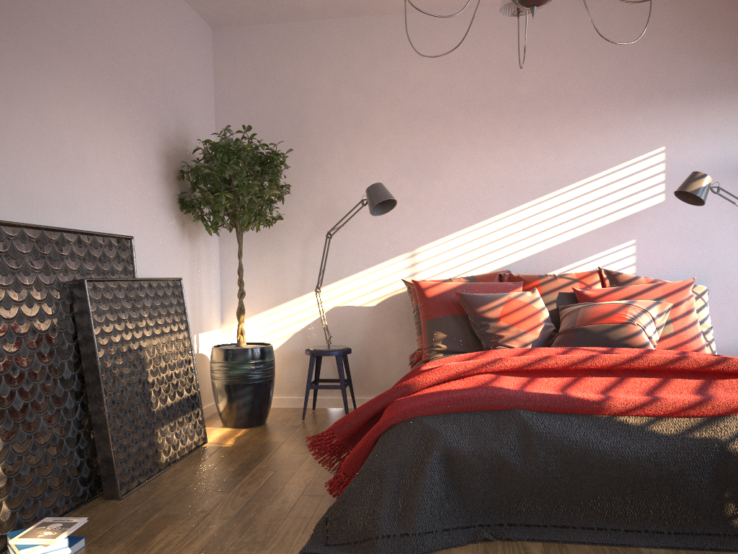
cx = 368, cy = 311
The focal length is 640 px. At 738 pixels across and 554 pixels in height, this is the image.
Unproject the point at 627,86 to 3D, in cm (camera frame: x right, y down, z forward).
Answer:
(181, -158, 448)

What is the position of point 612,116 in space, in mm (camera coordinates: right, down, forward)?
(1716, -1379, 4503)

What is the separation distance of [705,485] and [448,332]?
189 centimetres

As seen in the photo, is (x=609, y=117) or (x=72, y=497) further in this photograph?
(x=609, y=117)

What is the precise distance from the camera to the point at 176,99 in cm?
424

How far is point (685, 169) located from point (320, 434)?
10.8ft

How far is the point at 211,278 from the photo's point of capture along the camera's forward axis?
4.80m

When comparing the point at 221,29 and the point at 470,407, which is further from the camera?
the point at 221,29

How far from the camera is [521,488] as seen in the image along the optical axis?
94.4 inches

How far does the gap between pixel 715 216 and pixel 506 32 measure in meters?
1.96

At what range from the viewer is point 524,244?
15.2 ft

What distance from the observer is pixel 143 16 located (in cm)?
379

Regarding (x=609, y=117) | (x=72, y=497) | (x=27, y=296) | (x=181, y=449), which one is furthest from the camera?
(x=609, y=117)

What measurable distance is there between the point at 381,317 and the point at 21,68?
283 centimetres

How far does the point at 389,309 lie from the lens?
189 inches

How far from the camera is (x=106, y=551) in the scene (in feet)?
7.76

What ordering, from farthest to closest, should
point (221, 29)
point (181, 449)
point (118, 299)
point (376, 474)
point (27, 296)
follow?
point (221, 29), point (181, 449), point (118, 299), point (27, 296), point (376, 474)

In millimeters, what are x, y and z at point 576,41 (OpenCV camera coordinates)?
(1463, -1910, 4507)

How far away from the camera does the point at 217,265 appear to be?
4916 mm

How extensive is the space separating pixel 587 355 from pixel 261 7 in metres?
3.40

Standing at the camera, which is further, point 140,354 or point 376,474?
point 140,354

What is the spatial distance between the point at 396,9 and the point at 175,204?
2116 millimetres

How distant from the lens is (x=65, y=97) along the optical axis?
9.94ft
